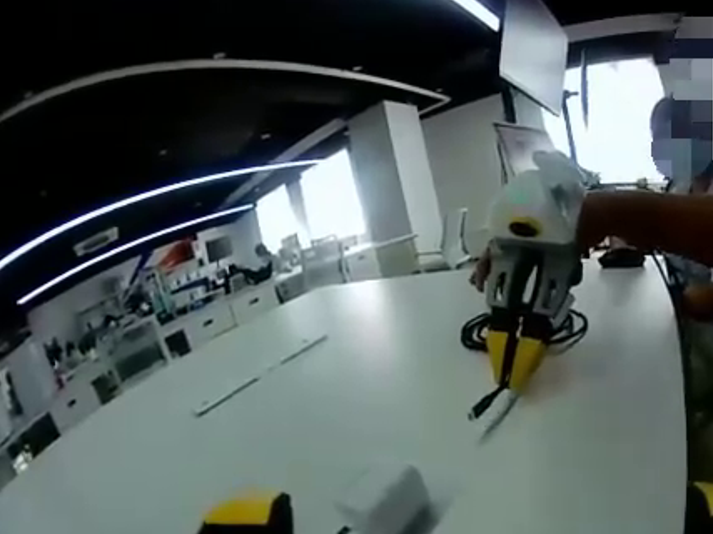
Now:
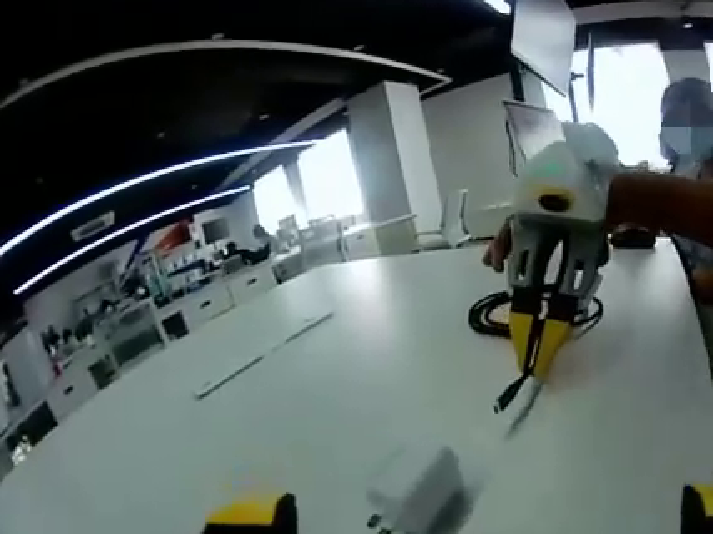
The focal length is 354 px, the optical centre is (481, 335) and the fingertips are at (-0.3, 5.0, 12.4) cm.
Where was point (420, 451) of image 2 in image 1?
[385, 470]
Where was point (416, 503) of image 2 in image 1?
[382, 517]
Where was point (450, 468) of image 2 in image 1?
[415, 485]
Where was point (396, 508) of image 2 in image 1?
[363, 521]
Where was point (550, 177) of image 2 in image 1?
[518, 206]
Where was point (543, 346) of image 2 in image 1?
[517, 361]
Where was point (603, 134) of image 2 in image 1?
[567, 162]
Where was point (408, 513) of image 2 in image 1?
[375, 526]
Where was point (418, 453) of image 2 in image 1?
[383, 472]
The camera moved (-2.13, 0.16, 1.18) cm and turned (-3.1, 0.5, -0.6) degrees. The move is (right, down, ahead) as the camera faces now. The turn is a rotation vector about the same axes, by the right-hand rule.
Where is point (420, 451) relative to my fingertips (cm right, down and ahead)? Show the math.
Match in image 1: (385, 470)
Lens distortion: too large to triangulate
Depth by eye: about 18.7 cm
Right of the camera: about -3.4 cm
Down from the camera: about 6.5 cm
From the fingertips = (right, down, depth) - fingertips = (-3.4, 6.5, 18.7) - (-0.3, 5.0, 12.4) = (-3.1, 1.5, 6.3) cm
Would closing now pinch that exact spot? no
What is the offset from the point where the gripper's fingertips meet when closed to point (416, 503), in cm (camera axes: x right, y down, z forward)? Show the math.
Match in image 1: (382, 517)
Lens distortion: too large to triangulate
Depth by eye: about 16.5 cm
Right of the camera: about -3.4 cm
Down from the camera: about 8.6 cm
From the fingertips = (right, down, depth) - fingertips = (-3.4, 8.6, 16.5) - (-0.3, 5.0, 12.4) = (-3.1, 3.6, 4.1) cm
Would closing now pinch that exact spot? no
